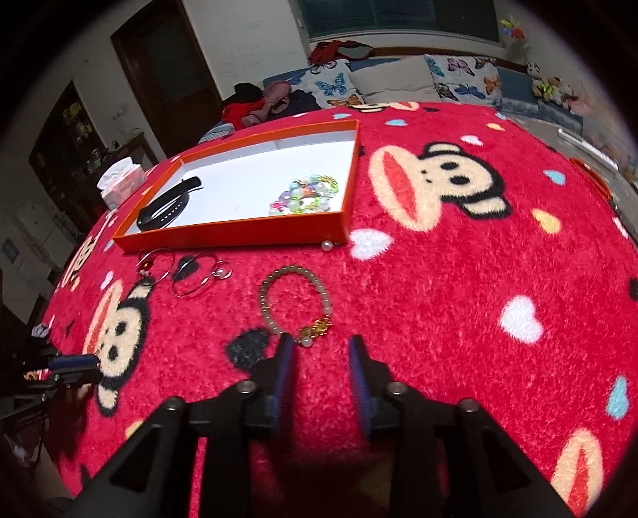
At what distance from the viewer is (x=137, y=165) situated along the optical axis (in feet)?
1.381

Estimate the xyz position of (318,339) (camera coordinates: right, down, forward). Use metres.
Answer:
(-0.001, 0.036, 0.137)

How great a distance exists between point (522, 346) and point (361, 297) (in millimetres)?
104

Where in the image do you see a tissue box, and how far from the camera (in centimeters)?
[122, 183], 40.0 centimeters

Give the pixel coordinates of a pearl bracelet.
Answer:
(295, 303)

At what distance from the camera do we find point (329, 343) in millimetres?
133

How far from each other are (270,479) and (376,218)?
0.190 meters

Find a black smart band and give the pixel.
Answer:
(170, 205)

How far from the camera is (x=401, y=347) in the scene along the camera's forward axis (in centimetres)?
12.0

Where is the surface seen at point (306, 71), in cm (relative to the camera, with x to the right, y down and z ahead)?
(-9.7, -143.0, 127.8)

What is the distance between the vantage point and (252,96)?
122.4cm

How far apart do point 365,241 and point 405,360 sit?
0.092 m

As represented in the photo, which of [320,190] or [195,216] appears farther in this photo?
[195,216]

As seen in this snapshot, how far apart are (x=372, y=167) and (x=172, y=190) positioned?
269 mm

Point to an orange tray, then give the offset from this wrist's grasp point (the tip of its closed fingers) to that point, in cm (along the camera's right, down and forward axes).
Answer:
(235,235), offset (-6.9, -6.9, 5.9)

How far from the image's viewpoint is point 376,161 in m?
0.242

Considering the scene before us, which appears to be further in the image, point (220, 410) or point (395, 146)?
point (395, 146)

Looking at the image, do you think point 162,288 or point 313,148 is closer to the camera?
point 162,288

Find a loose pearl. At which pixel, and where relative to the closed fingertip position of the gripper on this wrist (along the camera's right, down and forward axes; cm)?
[326, 245], offset (0.4, -5.8, 4.6)

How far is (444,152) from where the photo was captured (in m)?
0.225

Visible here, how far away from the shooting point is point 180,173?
0.344 metres

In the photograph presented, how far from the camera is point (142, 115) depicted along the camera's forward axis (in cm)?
158.6
